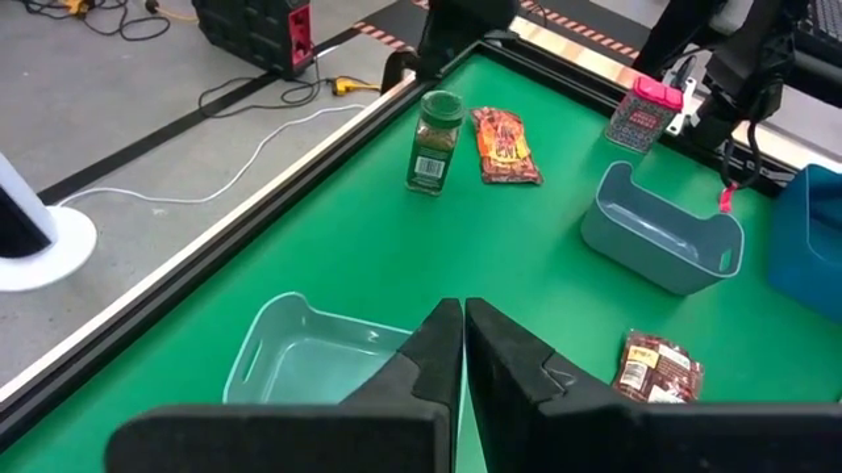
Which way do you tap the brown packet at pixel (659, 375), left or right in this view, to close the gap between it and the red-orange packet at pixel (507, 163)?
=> left
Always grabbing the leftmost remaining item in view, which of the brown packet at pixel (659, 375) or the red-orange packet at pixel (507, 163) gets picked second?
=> the brown packet
